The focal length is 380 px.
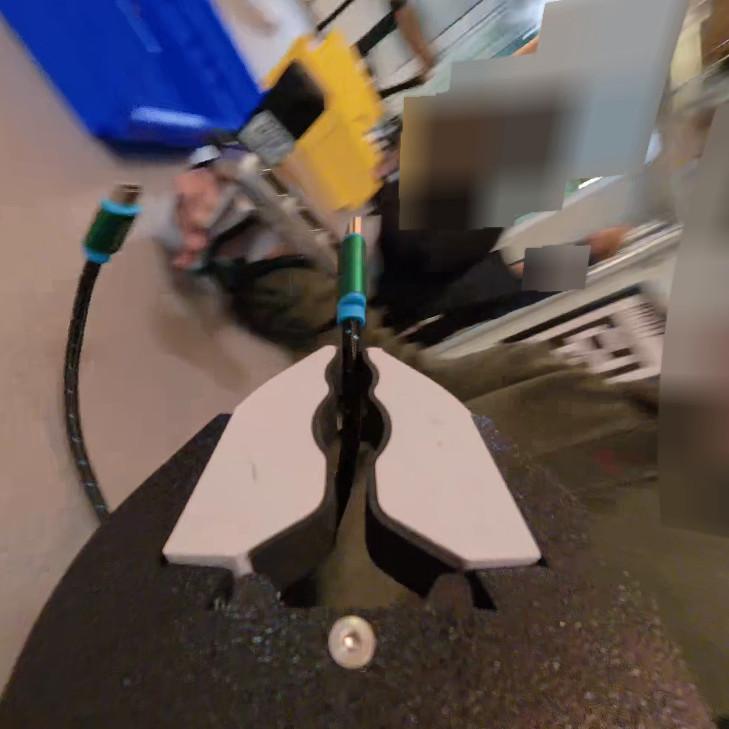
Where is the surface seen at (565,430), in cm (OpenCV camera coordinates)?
(20.6, 6.9, 38.9)

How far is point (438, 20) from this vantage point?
433.6 centimetres

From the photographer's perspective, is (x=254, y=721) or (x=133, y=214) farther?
(x=133, y=214)

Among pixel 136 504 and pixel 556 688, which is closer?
pixel 556 688

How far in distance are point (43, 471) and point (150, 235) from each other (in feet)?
0.767

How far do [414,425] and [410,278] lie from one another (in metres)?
1.235

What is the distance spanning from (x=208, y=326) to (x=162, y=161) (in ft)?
0.649

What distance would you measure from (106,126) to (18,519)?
1.049ft

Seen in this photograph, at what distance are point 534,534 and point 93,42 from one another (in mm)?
434

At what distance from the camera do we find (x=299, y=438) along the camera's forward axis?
86 millimetres

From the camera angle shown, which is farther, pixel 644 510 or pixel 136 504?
pixel 644 510

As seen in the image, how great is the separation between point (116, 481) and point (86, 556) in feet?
0.693

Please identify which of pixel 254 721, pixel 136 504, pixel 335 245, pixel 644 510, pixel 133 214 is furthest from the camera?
pixel 644 510

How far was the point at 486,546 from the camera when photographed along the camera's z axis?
64mm

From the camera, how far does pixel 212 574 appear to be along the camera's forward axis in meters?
0.058

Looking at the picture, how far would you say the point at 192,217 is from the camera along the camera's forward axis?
302 mm

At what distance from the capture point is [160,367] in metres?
0.300

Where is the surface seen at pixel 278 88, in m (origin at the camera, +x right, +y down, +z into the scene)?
(-0.074, -0.236, 0.337)

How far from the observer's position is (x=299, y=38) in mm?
688

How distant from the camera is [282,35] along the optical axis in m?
1.068

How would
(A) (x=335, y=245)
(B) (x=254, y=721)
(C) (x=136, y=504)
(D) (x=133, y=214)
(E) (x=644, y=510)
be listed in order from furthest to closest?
(E) (x=644, y=510) > (A) (x=335, y=245) > (D) (x=133, y=214) > (C) (x=136, y=504) > (B) (x=254, y=721)

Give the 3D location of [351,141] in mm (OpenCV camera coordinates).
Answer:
(-26, -441, 778)

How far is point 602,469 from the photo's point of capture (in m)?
0.347
